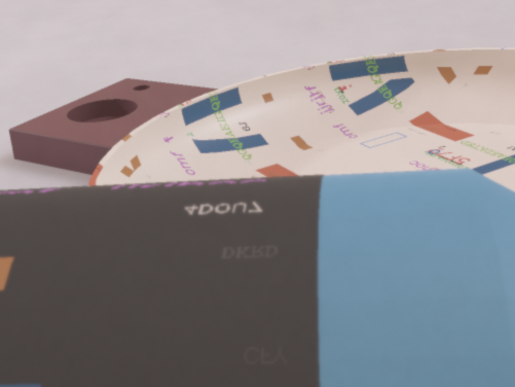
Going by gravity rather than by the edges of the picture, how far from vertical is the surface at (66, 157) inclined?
0 degrees
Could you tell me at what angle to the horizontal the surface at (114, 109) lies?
90 degrees
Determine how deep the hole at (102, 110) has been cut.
0.6 centimeters
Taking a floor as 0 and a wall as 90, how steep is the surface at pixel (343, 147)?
0 degrees
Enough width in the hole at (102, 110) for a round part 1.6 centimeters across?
Yes
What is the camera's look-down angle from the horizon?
23 degrees
